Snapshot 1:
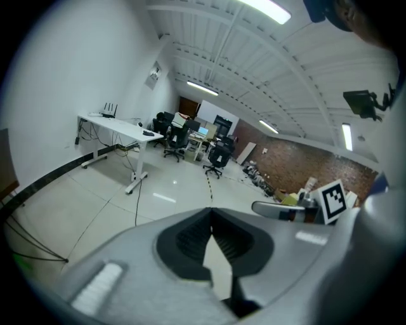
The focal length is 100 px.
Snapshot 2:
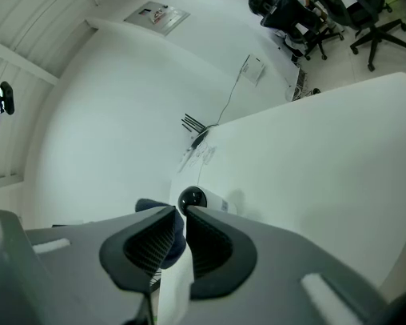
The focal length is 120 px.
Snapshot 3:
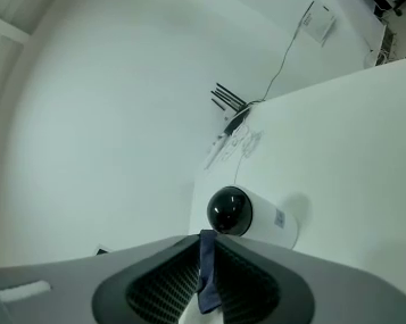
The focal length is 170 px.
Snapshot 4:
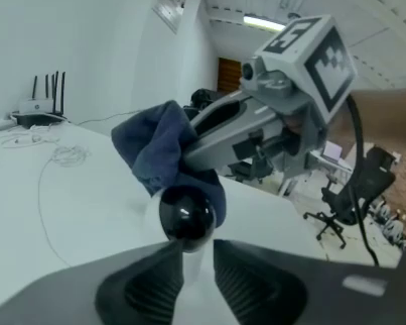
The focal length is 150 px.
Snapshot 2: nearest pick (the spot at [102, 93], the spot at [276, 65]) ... The spot at [102, 93].
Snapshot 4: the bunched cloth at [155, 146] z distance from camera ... 0.3 feet.
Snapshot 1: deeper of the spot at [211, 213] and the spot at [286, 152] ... The spot at [286, 152].
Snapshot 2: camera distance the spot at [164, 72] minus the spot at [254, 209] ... 2.5 feet.
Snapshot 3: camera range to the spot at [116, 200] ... 3.9 feet.
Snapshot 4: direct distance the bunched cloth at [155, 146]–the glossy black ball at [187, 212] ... 0.2 feet.
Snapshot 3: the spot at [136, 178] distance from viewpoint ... 3.8 feet.
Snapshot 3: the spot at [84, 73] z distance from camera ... 3.3 feet.
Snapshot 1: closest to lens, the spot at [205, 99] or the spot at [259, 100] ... The spot at [259, 100].
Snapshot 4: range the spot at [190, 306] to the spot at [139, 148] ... 0.6 feet.
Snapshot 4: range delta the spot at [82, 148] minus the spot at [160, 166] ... 0.9 feet.
